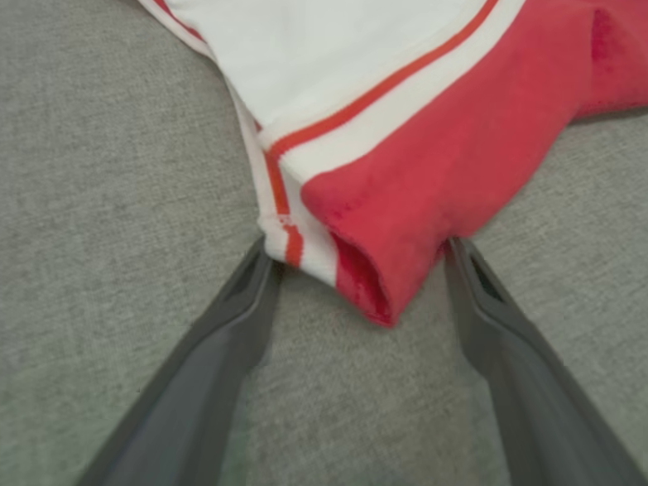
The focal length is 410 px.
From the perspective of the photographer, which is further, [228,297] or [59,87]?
[59,87]

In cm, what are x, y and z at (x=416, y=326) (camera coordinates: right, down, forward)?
(2.2, 2.0, 9.6)

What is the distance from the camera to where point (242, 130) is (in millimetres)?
122

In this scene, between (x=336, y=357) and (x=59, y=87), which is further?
(x=59, y=87)

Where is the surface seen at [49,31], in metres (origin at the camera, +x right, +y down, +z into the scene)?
(-0.101, -0.078, 0.147)

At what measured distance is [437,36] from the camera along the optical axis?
12.6 centimetres

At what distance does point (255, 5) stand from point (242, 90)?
0.148ft

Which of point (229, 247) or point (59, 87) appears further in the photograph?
point (59, 87)

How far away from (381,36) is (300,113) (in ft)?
0.158

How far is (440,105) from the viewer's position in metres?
0.108

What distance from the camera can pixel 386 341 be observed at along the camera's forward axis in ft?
0.309

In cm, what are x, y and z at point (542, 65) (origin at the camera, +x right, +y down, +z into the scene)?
(7.2, -5.9, 12.5)

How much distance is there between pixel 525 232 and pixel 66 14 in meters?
0.183

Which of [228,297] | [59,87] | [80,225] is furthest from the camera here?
[59,87]

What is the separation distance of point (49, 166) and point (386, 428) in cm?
11.0

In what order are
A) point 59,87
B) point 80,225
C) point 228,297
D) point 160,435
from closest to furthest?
point 160,435, point 228,297, point 80,225, point 59,87

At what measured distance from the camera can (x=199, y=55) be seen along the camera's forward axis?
0.466ft

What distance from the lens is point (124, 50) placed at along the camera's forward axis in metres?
0.142

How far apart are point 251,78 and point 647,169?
0.446ft

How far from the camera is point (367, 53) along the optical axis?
122mm

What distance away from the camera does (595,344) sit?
0.321 ft

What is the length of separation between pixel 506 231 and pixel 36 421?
11.9cm

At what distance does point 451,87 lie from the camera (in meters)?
0.112
